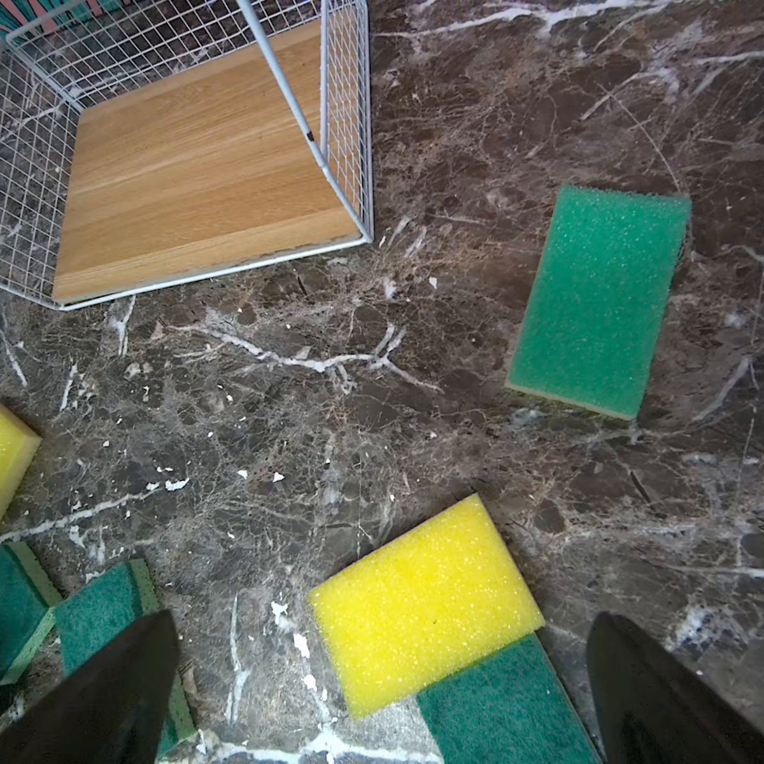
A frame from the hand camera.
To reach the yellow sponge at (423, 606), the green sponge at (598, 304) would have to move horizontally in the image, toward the left.
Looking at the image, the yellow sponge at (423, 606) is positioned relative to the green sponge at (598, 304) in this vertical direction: down.
